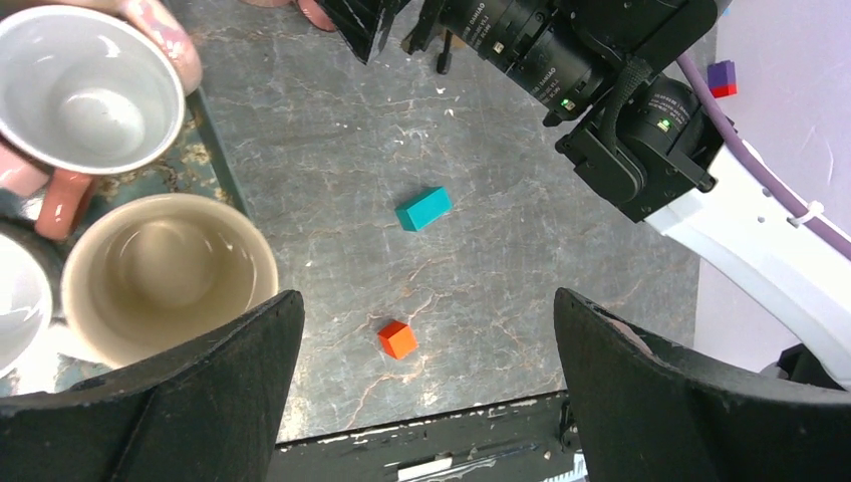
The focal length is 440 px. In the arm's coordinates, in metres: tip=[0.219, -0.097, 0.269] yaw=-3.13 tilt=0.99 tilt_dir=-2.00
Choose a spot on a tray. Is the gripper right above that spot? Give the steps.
Tray: pixel (190, 170)
Spot straight below the gripper: (259, 259)
Gap right in the picture ≈ -0.052 m
Gap up in the picture ≈ 0.071 m
Picture right, in the arm's axes = (cos(yaw), sin(yaw)) = (cos(-3.13), sin(-3.13)) = (-1.000, -0.012)
Picture up, in the arm's axes = (-sin(yaw), cos(yaw)) = (0.012, -1.000)
Move = gap right × picture right + gap up × picture up = -0.052 × (-1.000, -0.012) + 0.071 × (0.012, -1.000) = (0.053, -0.070) m
Target = tip + move = (0.219, -0.097) + (0.053, -0.070) = (0.272, -0.167) m
Distance to move = √(0.053² + (-0.070)²) = 0.088 m
Lined up (within 0.02 m)? 0.088 ≥ 0.02, so no
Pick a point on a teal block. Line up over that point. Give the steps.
Teal block: pixel (417, 213)
Spot straight below the gripper: (259, 259)
Gap right in the picture ≈ 0.143 m
Gap up in the picture ≈ 0.040 m
Picture right, in the arm's axes = (cos(yaw), sin(yaw)) = (cos(-3.13), sin(-3.13)) = (-1.000, -0.012)
Picture up, in the arm's axes = (-sin(yaw), cos(yaw)) = (0.012, -1.000)
Move = gap right × picture right + gap up × picture up = 0.143 × (-1.000, -0.012) + 0.040 × (0.012, -1.000) = (-0.143, -0.042) m
Target = tip + move = (0.219, -0.097) + (-0.143, -0.042) = (0.076, -0.139) m
Distance to move = √((-0.143)² + (-0.042)²) = 0.149 m
Lined up before the move (within 0.02 m)? 0.149 ≥ 0.02, so no
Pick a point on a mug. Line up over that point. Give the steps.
Mug: pixel (170, 265)
Spot straight below the gripper: (259, 259)
Gap right in the picture ≈ -0.066 m
Gap up in the picture ≈ -0.002 m
Picture right, in the arm's axes = (cos(yaw), sin(yaw)) = (cos(-3.13), sin(-3.13)) = (-1.000, -0.012)
Picture up, in the arm's axes = (-sin(yaw), cos(yaw)) = (0.012, -1.000)
Move = gap right × picture right + gap up × picture up = -0.066 × (-1.000, -0.012) + (-0.002) × (0.012, -1.000) = (0.066, 0.003) m
Target = tip + move = (0.219, -0.097) + (0.066, 0.003) = (0.285, -0.094) m
Distance to move = √(0.066² + 0.003²) = 0.066 m
Lined up before the move (within 0.02 m)? 0.066 ≥ 0.02, so no
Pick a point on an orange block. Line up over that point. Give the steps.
Orange block: pixel (397, 338)
Spot straight below the gripper: (259, 259)
Gap right in the picture ≈ 0.121 m
Gap up in the picture ≈ -0.080 m
Picture right, in the arm's axes = (cos(yaw), sin(yaw)) = (cos(-3.13), sin(-3.13)) = (-1.000, -0.012)
Picture up, in the arm's axes = (-sin(yaw), cos(yaw)) = (0.012, -1.000)
Move = gap right × picture right + gap up × picture up = 0.121 × (-1.000, -0.012) + (-0.080) × (0.012, -1.000) = (-0.122, 0.079) m
Target = tip + move = (0.219, -0.097) + (-0.122, 0.079) = (0.097, -0.018) m
Distance to move = √((-0.122)² + 0.079²) = 0.145 m
Lined up before the move (within 0.02 m)? 0.145 ≥ 0.02, so no
